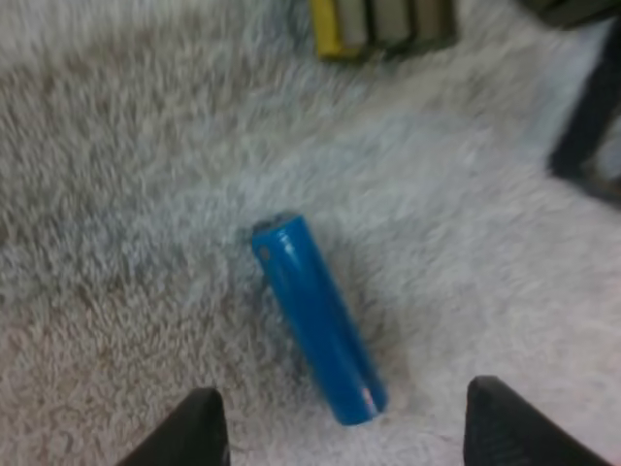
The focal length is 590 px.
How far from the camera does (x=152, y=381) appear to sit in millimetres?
172

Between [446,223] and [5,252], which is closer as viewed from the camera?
[5,252]

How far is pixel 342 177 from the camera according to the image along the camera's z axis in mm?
174

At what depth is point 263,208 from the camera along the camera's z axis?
171 millimetres

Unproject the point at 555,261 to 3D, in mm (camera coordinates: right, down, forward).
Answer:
(74, 6, 190)

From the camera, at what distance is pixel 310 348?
0.16 m

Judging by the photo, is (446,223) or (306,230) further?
(446,223)

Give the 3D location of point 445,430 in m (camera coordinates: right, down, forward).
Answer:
(0.039, 0.060, 0.190)

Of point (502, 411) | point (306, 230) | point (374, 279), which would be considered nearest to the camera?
point (502, 411)

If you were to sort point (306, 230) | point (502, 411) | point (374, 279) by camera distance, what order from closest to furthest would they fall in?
point (502, 411), point (306, 230), point (374, 279)

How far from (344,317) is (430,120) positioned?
0.212 ft

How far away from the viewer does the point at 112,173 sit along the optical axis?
0.16 metres

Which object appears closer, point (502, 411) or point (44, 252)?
point (502, 411)

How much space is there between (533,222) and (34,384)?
0.15 m

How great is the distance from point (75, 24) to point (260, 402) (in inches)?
4.64

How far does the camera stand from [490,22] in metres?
0.18

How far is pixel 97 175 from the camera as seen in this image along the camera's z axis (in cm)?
16.3

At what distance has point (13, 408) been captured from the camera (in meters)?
0.17

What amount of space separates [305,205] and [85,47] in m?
0.07

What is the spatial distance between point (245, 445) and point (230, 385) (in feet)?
0.06

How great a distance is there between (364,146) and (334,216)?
0.074 feet

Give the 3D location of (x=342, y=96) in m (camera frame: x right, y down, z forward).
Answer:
(0.006, -0.043, 0.172)

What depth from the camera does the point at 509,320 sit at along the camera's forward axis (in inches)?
7.45
